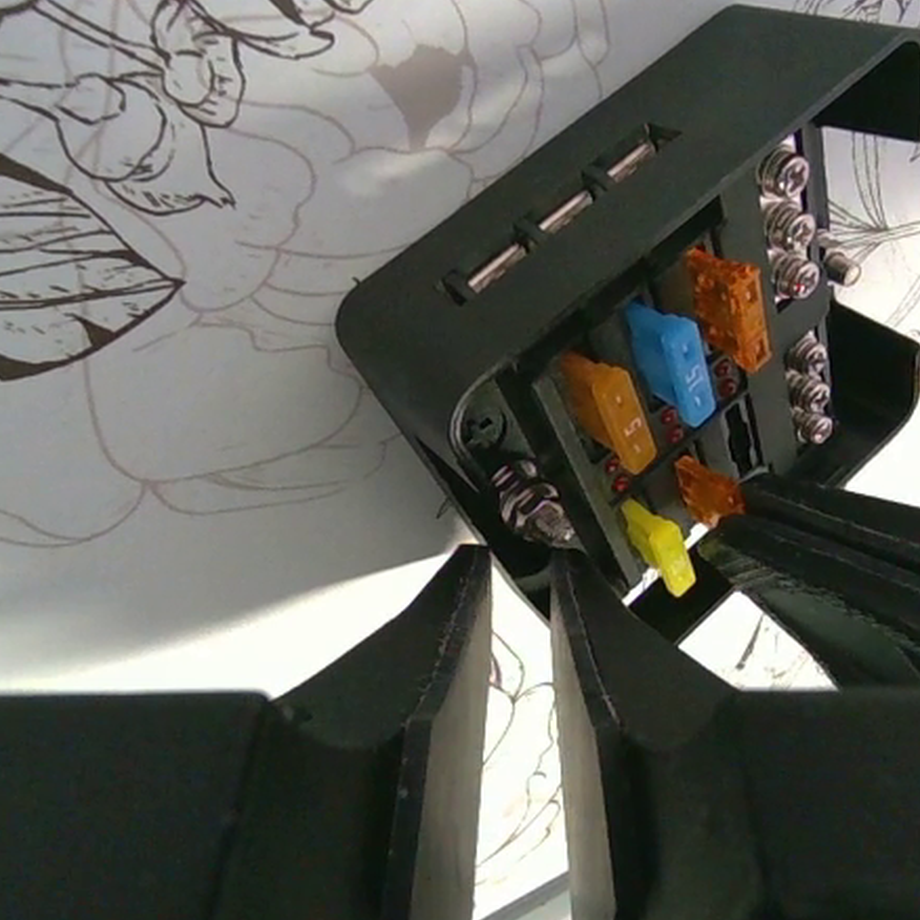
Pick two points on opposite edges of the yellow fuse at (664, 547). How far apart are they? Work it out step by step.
Physical size ≈ 1.9 cm
Edge pixels: (627, 500), (692, 583)
Apparent size = √((692 - 627)² + (583 - 500)²) = 105 px
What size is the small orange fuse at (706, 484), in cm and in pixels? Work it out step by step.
Physical size ≈ 1.1 cm
Edge pixels: (696, 460), (721, 518)
Apparent size = √((721 - 696)² + (518 - 460)²) = 63 px
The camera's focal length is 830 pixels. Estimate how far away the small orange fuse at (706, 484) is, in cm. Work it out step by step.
Depth = focal length · physical size / apparent size = 830 · 1.1 / 63 = 14.5 cm
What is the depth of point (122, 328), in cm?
10.0
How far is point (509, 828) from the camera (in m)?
0.228
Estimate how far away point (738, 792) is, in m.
0.033
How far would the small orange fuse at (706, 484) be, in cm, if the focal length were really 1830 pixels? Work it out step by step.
Depth = focal length · physical size / apparent size = 1830 · 1.1 / 63 = 32.0 cm
